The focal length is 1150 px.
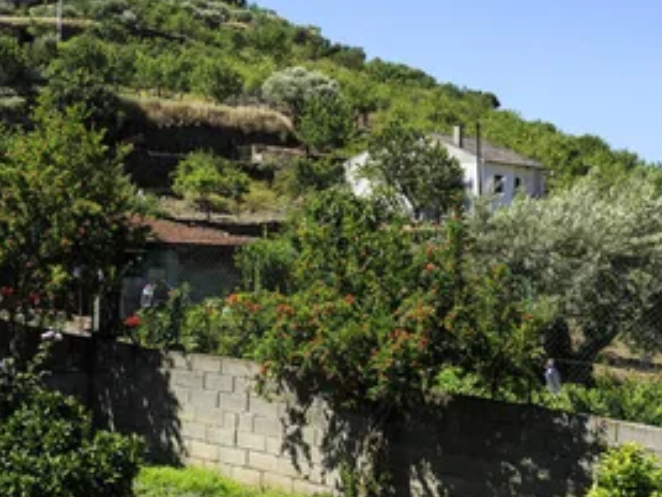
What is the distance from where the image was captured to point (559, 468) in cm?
1273

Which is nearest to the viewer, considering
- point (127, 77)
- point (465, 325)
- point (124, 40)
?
point (465, 325)

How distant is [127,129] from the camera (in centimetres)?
5057

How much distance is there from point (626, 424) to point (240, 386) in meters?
5.19

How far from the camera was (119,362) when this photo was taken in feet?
54.7

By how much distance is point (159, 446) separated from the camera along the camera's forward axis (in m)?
16.2

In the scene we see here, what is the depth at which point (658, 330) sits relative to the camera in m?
17.1

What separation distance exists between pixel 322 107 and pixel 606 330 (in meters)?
35.3

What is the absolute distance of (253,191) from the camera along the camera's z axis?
48.9 metres

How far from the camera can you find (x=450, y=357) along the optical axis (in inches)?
501

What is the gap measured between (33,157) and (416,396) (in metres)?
6.32

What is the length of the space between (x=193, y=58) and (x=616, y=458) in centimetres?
6071

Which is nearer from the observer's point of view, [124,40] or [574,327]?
[574,327]

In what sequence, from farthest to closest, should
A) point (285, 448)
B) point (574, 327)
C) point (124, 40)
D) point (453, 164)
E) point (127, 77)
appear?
point (124, 40), point (127, 77), point (453, 164), point (574, 327), point (285, 448)

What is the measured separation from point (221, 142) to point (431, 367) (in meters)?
42.5

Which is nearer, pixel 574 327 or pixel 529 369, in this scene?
pixel 529 369

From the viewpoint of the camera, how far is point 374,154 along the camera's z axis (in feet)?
153

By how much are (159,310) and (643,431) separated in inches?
294

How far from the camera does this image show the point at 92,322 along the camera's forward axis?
1718 centimetres

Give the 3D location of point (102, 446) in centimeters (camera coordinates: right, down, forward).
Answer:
(-201, 174, 1013)

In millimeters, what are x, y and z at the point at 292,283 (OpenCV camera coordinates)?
(-486, 427, 14510)

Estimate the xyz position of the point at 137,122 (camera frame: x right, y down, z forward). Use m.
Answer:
(-8.68, -5.63, 51.00)

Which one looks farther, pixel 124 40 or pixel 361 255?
pixel 124 40
